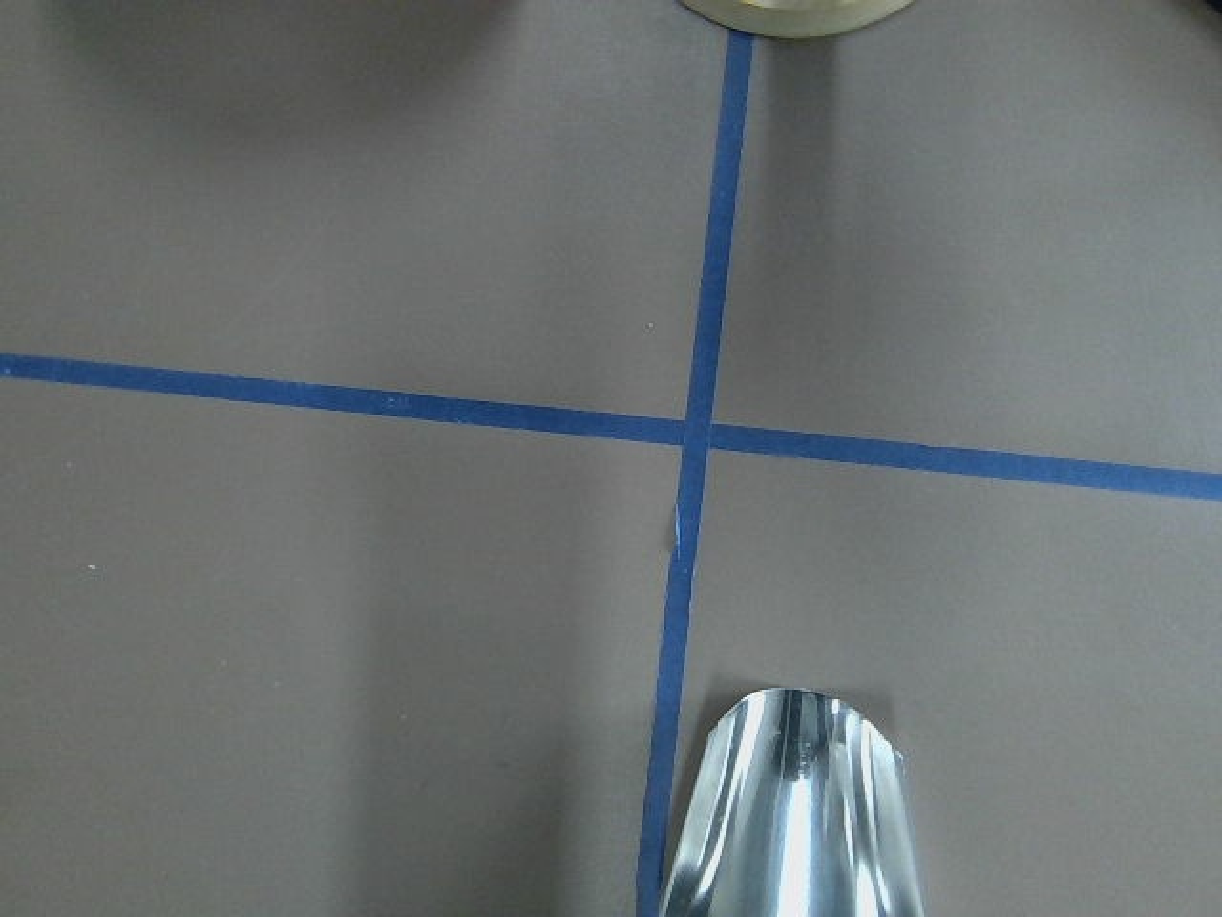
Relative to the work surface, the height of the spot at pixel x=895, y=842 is 0.015 m.
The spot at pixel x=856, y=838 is 0.018 m above the work surface.
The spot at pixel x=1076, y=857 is 0.000 m above the work surface.
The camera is 0.348 m above the work surface.
